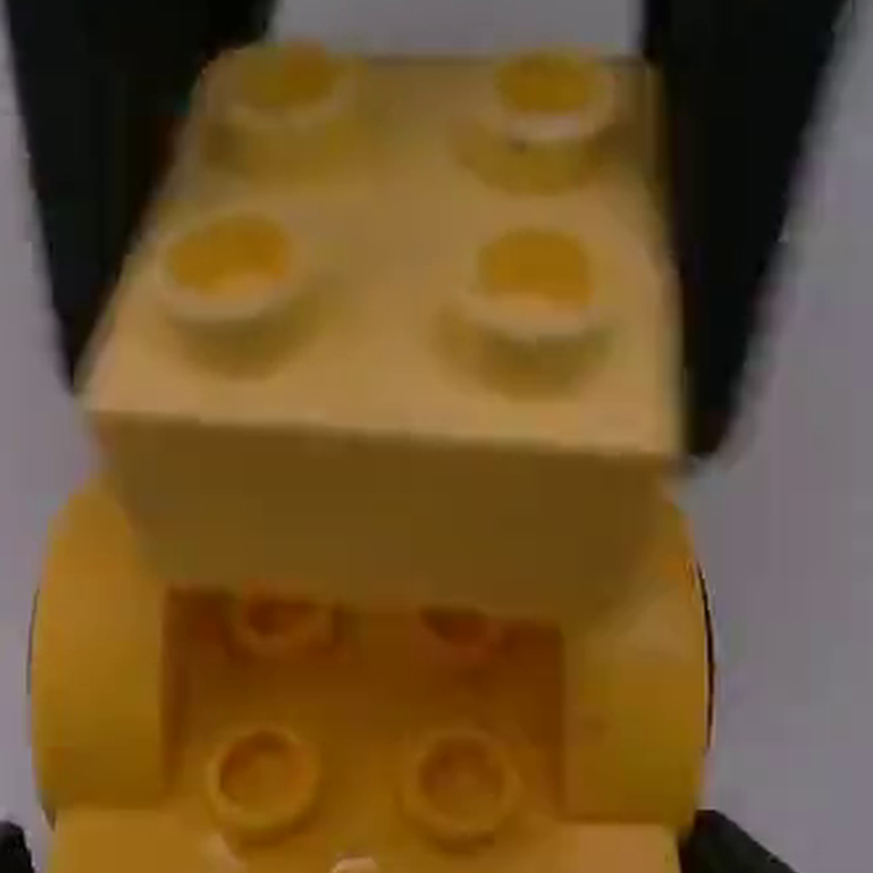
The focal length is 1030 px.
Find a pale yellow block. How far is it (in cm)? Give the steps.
Pixel: (393, 456)
Opposite edges: (102, 321), (680, 338)
Apparent size = sqrt((680 - 102)**2 + (338 - 321)**2) = 578 px
Physical size ~ 3.5 cm
Distance from the camera = focal length * physical size / apparent size = 1030 * 3.5 / 578 = 6.2 cm
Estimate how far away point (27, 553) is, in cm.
12.7
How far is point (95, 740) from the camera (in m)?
0.085
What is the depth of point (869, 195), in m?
0.166
